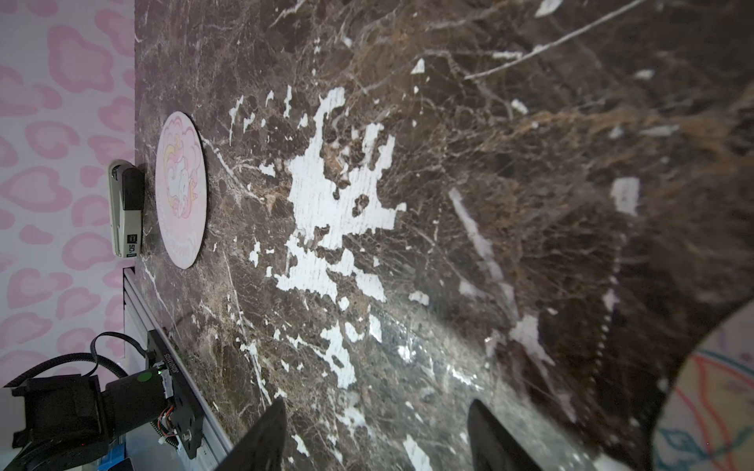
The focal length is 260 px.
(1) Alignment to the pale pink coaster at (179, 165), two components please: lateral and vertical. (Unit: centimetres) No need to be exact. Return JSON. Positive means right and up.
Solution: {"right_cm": -24, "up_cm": 2}
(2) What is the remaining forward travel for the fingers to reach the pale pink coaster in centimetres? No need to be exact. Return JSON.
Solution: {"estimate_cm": 26}
